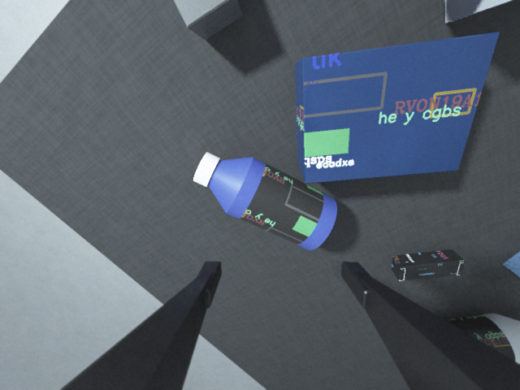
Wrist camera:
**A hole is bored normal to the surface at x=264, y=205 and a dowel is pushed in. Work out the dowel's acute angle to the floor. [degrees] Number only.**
79

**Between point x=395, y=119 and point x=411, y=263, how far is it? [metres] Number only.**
0.19

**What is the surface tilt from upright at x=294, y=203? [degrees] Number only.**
53

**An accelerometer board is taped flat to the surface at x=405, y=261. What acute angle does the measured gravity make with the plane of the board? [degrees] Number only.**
0

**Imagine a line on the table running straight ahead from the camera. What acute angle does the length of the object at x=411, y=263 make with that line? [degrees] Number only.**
75

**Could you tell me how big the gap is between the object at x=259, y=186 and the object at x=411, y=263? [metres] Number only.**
0.13

